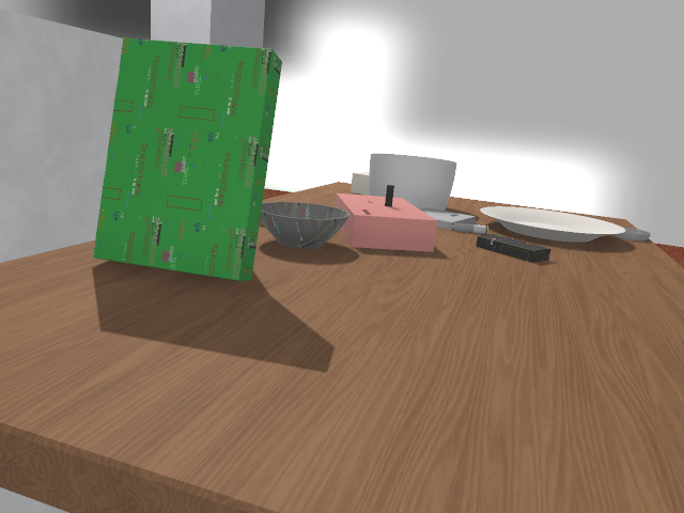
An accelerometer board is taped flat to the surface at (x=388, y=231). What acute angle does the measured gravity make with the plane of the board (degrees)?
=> 0
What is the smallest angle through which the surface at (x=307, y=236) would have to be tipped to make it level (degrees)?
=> 50
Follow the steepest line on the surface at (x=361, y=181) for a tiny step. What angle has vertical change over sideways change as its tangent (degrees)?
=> 89
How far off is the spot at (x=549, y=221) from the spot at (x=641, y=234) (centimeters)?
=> 12.2
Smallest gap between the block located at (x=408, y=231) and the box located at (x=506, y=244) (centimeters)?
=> 6.2
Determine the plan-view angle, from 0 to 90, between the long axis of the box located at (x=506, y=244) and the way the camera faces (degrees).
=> 41
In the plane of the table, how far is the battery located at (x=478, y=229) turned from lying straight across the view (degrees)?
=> 0
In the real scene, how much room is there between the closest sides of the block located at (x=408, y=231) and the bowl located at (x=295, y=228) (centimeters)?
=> 0.6
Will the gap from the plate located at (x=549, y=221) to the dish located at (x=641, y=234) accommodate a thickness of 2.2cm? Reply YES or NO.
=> NO
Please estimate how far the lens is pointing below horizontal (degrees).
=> 14
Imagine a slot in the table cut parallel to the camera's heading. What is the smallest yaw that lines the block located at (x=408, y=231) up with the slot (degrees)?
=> 9
